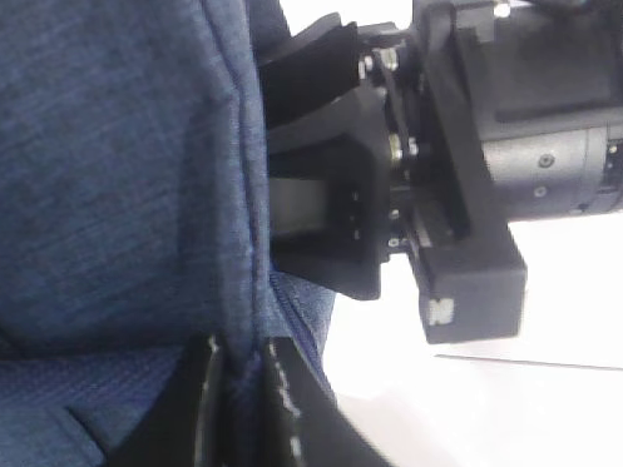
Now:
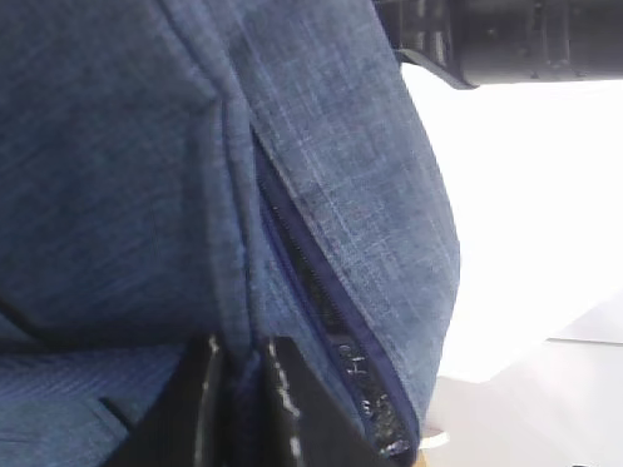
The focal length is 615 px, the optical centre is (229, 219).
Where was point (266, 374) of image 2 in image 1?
on the gripper
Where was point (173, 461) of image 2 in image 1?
on the gripper
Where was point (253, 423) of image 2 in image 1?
on the gripper
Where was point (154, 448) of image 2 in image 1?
on the gripper
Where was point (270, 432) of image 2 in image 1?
on the gripper
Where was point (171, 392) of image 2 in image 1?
on the gripper
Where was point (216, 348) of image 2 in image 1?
on the gripper
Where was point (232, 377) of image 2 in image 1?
on the gripper
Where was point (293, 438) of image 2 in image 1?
on the gripper
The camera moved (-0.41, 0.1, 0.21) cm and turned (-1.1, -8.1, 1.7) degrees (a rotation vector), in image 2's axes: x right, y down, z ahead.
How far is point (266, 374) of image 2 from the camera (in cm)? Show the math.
Same point in image 1: it moves with the camera, so can't triangulate
Estimated depth ≈ 10.1 cm
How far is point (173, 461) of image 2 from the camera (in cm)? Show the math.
Same point in image 1: it moves with the camera, so can't triangulate
Estimated depth ≈ 7.7 cm
